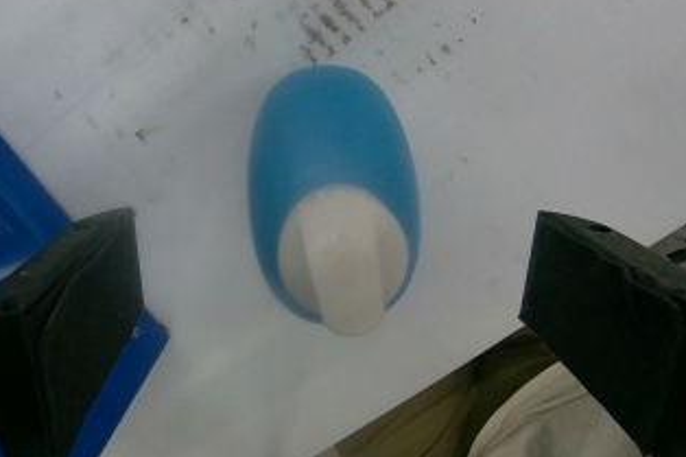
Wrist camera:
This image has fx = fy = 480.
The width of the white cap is 3.3 cm.
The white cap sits 11.2 cm from the camera.
